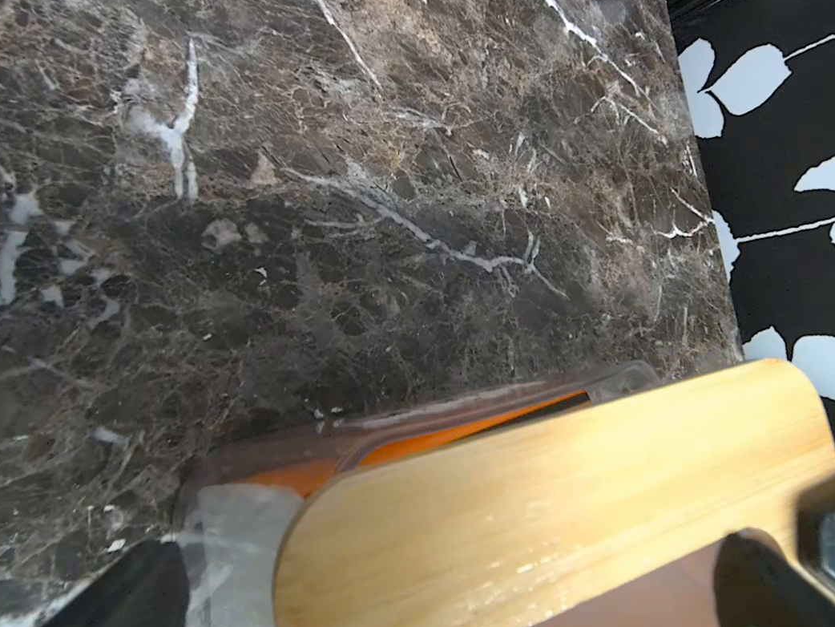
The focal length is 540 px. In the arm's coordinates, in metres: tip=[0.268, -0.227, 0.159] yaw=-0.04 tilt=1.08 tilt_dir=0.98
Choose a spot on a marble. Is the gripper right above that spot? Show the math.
Marble: pixel (194, 133)
Where the gripper would land: (361, 552)
Gap right in the picture ~ -0.016 m
Gap up in the picture ~ 0.144 m
Picture right, in the arm's axes = (cos(yaw), sin(yaw)) = (cos(-0.04), sin(-0.04)) = (0.999, -0.040)
Picture up, in the arm's axes = (-sin(yaw), cos(yaw)) = (0.040, 0.999)
Move = gap right * picture right + gap up * picture up = -0.016 * (0.999, -0.040) + 0.144 * (0.040, 0.999) = (-0.010, 0.144) m
New position = tip + move = (0.268, -0.227) + (-0.010, 0.144) = (0.258, -0.083) m
Distance to move = sqrt((-0.010)**2 + 0.144**2) = 0.144 m
Lined up (within 0.02 m)? 0.144 >= 0.02, so no
